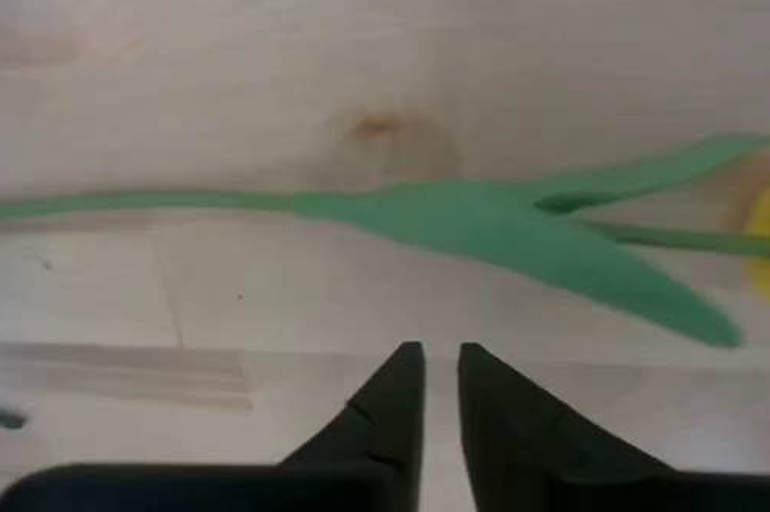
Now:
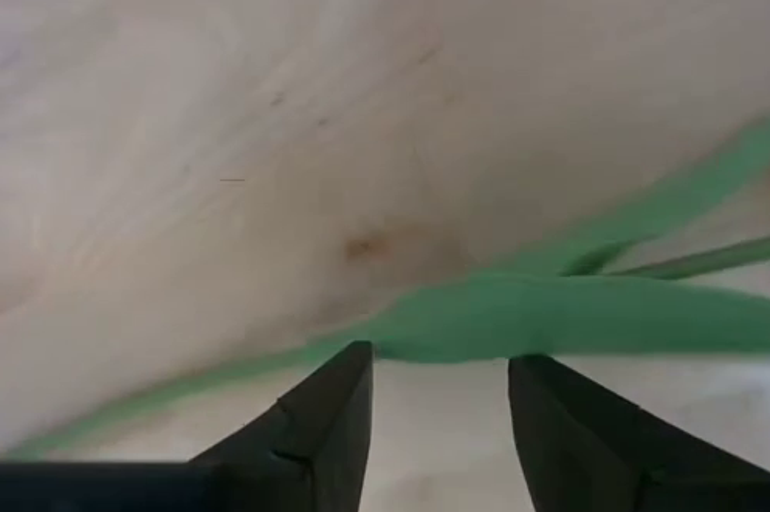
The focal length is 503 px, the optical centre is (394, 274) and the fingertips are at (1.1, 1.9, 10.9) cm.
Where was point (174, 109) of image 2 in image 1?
out of view
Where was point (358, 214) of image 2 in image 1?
[382, 92]
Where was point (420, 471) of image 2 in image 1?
[346, 348]
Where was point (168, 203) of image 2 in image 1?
[220, 23]
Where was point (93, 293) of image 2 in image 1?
[121, 81]
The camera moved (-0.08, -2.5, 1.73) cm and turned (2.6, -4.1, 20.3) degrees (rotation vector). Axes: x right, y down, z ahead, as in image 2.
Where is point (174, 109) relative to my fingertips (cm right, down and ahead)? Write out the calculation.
Same point in image 1: out of view, so can't triangulate
Estimated depth ≈ 10.6 cm
Right of the camera = (x - centre x) · depth / focal length = (174 - 394) · 10.6 / 503 = -4.6 cm
Down from the camera = (y - centre y) · depth / focal length = (109 - 274) · 10.6 / 503 = -3.5 cm
From the fingertips = (right, down, depth) - fingertips = (-4.6, -3.5, 10.6) - (1.1, 1.9, 10.9) = (-5.7, -5.4, -0.3) cm
Between the fingers? no
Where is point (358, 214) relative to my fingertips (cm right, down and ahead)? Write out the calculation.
Same point in image 1: (382, 92)
Lens distortion: small
Corrected for the turn = (382, 92) rotated by (-2.6, 4.1, -20.3) degrees = (360, 126)
Disparity in y = 126 - 214 = -88 px
Pixels from centre = 126 - 274 = -148 px
Depth = (focal length · move down - pixels from centre · move ahead) / disparity = (503 · (-2.5) - (-148) · 1.73) / (-88) = (-1257.5 - (-256.04)) / (-88) = -1001.46 / (-88) = 11.4 cm
Right of the camera = (x - centre x) · depth / focal length = (358 - 394) · 11.4 / 503 = -0.8 cm
Down from the camera = (y - centre y) · depth / focal length = (214 - 274) · 11.4 / 503 = -1.4 cm
From the fingertips = (right, down, depth) - fingertips = (-0.8, -1.4, 11.4) - (1.1, 1.9, 10.9) = (-1.9, -3.3, 0.5) cm
Between the fingers? no
